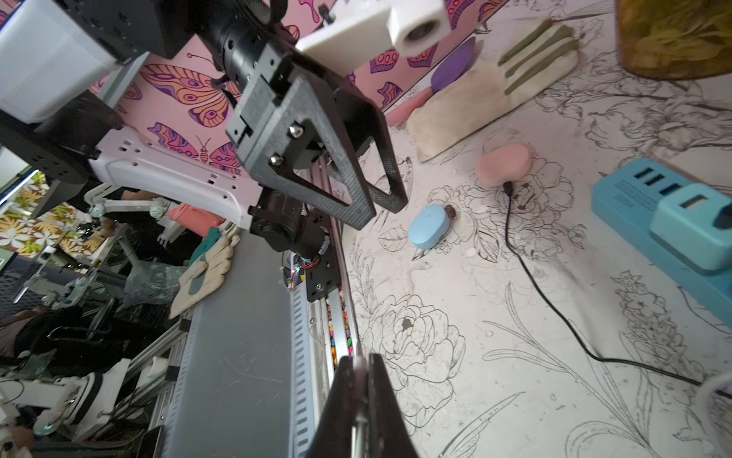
### For this image, is the camera closer to the spot at pixel (647, 220) or not, when compared with the spot at pixel (434, 94)?
Yes.

### How far into the scene is the spot at pixel (171, 41), counting from the camera (m)? Round it.
0.18

### More than 0.9 meters between the camera and the spot at pixel (185, 301)?
No.

### From the camera, how far is the spot at pixel (185, 182) (m)? Round it.
0.34

### Distance, the spot at pixel (185, 301) to the spot at pixel (171, 41) (m)? Round it.
0.72

### Along the viewing direction, how far away is the spot at pixel (584, 65) (m)? Round it.
0.33

